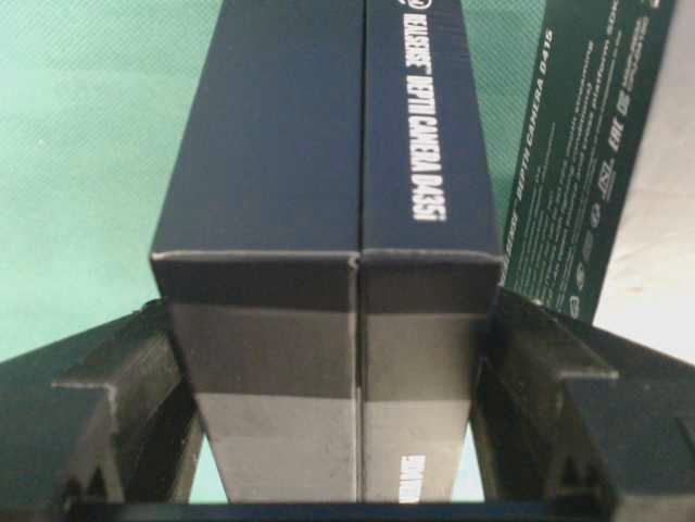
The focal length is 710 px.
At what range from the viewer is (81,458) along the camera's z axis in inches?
3.30

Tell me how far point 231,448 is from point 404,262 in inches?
2.02

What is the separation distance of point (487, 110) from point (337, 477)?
0.138 meters

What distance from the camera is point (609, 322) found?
0.154m

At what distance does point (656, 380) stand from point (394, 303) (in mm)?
35

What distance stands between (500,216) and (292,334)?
15.9 centimetres

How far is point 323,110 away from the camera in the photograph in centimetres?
10.8

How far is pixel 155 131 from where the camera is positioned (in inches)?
9.05

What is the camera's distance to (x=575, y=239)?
0.550 feet

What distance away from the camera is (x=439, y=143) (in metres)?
0.103

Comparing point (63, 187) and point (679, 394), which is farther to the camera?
point (63, 187)

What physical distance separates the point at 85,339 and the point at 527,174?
0.148 metres

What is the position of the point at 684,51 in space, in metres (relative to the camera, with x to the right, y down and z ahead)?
(0.061, -0.039, 0.125)

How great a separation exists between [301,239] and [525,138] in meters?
0.150

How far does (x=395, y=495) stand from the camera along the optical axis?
5.15 inches

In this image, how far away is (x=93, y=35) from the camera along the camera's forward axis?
0.215 m

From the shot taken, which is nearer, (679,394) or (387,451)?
(679,394)

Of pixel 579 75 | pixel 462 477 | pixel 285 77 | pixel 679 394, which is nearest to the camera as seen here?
pixel 679 394

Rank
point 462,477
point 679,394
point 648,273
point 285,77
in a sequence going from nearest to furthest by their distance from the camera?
point 679,394
point 285,77
point 648,273
point 462,477

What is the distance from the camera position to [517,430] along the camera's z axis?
0.121 meters

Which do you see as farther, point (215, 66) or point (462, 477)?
point (462, 477)

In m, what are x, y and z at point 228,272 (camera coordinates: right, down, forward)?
(-0.015, 0.000, 0.090)

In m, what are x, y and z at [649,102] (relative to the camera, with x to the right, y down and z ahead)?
(0.056, -0.031, 0.130)
